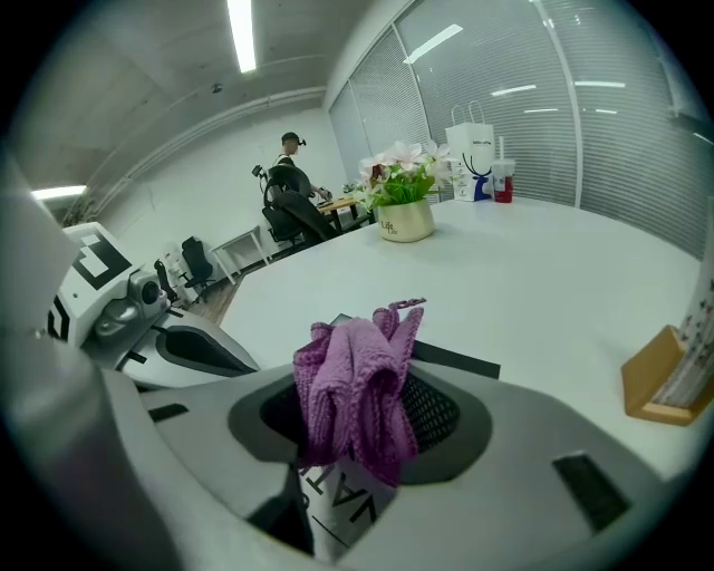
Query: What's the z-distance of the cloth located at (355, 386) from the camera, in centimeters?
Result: 6.3
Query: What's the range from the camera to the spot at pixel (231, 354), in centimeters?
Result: 11.2
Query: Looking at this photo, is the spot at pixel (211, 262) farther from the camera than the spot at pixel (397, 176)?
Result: Yes.
